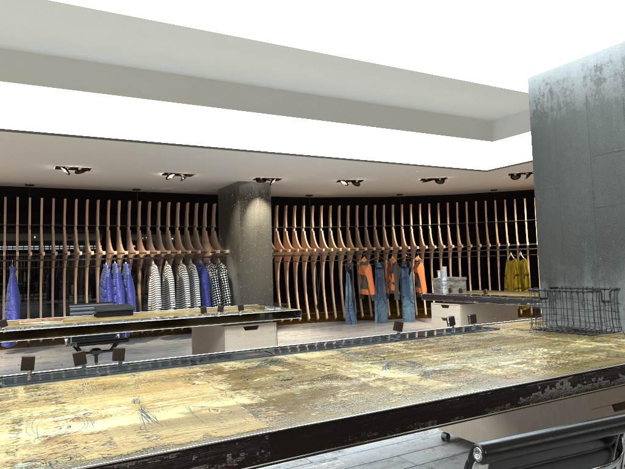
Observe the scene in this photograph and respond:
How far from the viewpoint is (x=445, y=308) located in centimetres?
753

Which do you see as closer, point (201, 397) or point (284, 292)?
point (201, 397)

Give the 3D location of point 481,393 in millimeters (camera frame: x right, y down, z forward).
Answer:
(592, 590, 1898)

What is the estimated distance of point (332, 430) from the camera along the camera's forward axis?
1598mm

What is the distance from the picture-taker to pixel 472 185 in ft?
36.7

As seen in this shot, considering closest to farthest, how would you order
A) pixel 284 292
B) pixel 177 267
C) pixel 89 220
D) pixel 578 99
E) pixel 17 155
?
pixel 578 99 < pixel 17 155 < pixel 177 267 < pixel 89 220 < pixel 284 292

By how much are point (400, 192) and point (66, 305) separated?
402 inches

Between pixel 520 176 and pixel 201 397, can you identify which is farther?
pixel 520 176

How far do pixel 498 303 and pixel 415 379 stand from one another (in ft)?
16.3

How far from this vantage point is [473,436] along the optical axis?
135 inches

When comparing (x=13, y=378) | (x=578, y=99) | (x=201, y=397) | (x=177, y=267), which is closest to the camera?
(x=201, y=397)

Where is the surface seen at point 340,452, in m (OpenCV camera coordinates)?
(0.18, 1.47, 3.50)

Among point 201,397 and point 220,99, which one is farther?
point 220,99

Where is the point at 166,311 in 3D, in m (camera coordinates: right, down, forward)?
(-1.60, 0.95, 5.96)

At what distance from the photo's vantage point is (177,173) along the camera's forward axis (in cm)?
890

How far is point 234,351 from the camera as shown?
2.91m

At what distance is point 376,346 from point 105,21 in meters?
2.59

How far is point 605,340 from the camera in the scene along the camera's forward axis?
304 cm

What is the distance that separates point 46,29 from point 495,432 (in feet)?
12.4

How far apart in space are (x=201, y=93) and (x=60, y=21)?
49.4 inches

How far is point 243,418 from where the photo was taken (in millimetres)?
1669

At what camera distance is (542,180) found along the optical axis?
3.85 meters

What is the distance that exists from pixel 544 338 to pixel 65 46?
12.0 ft
